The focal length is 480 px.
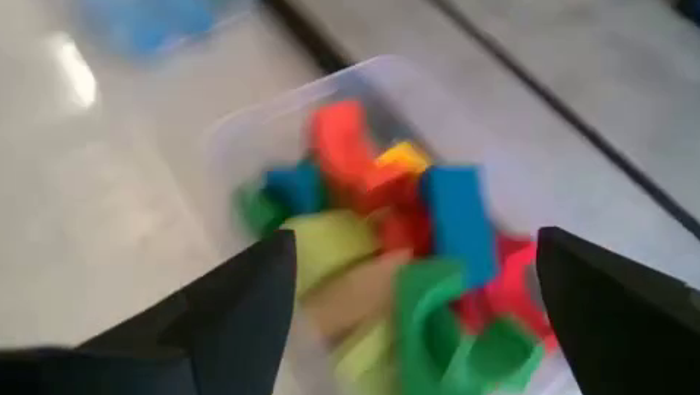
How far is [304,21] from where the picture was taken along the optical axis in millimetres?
388

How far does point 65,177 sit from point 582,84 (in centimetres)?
186.9

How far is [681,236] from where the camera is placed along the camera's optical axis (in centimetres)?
144.8

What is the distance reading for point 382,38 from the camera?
170.9 centimetres

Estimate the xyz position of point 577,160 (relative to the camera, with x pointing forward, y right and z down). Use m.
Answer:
(1.548, 0.759, -0.124)

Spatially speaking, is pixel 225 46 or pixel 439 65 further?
pixel 439 65

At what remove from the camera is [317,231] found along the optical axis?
24.5cm

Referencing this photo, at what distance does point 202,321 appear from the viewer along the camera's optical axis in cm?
6.6

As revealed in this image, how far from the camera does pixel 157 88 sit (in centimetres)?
34.8

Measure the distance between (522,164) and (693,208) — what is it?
0.601 m

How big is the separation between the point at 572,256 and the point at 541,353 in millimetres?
169

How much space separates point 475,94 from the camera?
1.633 meters

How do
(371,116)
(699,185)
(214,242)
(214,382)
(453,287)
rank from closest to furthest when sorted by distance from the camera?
(214,382) < (453,287) < (214,242) < (371,116) < (699,185)

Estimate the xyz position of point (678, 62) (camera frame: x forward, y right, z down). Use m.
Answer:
(1.975, 1.429, -0.587)

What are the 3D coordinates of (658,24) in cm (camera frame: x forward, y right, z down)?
(211.1, 143.5, -80.5)

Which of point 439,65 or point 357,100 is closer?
point 357,100

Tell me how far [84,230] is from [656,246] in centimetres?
157.1

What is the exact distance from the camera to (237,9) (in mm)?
389

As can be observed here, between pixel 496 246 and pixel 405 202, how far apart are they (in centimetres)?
5.6

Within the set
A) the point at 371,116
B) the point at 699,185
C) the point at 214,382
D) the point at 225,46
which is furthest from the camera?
the point at 699,185

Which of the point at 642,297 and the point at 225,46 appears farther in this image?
the point at 225,46

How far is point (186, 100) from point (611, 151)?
63.96 inches

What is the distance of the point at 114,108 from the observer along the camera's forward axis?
0.333m
